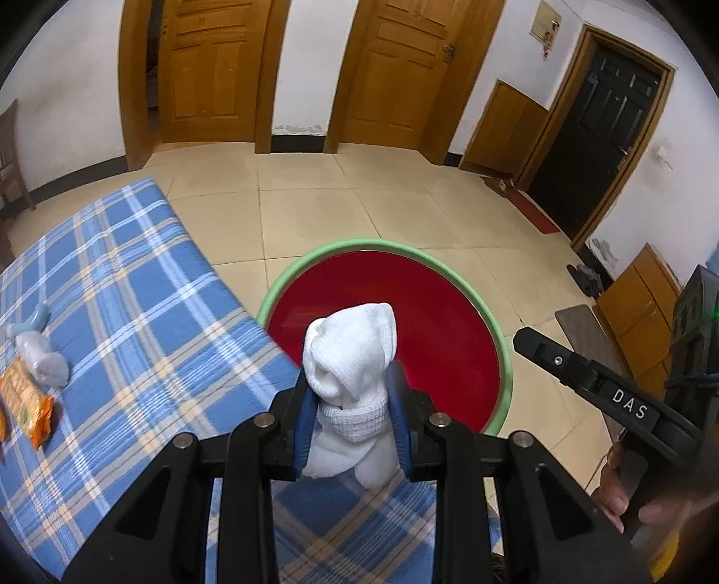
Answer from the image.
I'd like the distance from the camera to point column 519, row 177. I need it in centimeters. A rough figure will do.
215 centimeters

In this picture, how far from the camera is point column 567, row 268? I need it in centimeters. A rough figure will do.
152 centimeters

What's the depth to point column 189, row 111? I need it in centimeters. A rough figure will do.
134 centimeters

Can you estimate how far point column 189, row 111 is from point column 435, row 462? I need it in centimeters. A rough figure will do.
219 centimeters

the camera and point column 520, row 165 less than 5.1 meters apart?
yep

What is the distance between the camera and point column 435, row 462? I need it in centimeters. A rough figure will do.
6 centimeters

